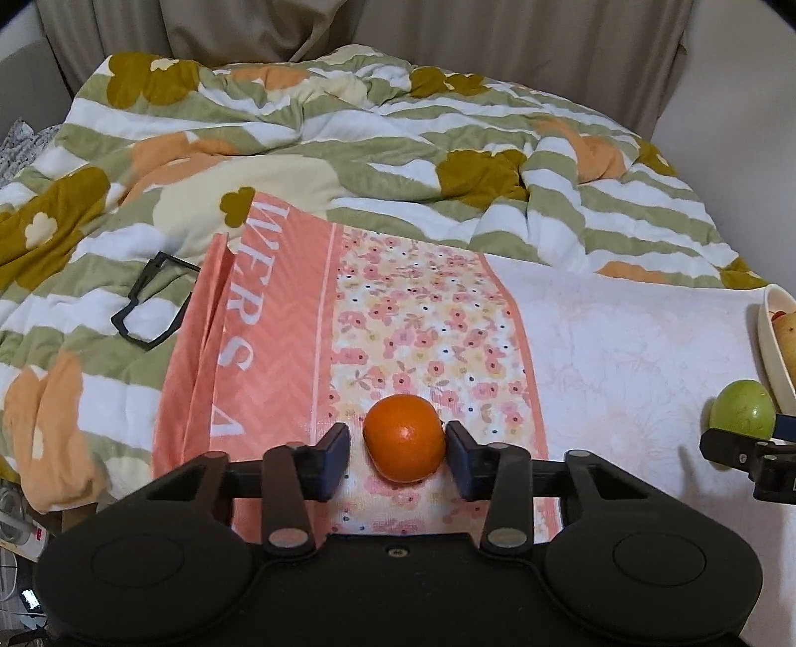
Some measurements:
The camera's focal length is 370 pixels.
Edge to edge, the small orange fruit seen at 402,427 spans 3.1 centimetres.
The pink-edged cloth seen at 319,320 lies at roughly 20.0 centimetres from the camera.
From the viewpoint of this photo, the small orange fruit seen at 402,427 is 14.1 centimetres away.
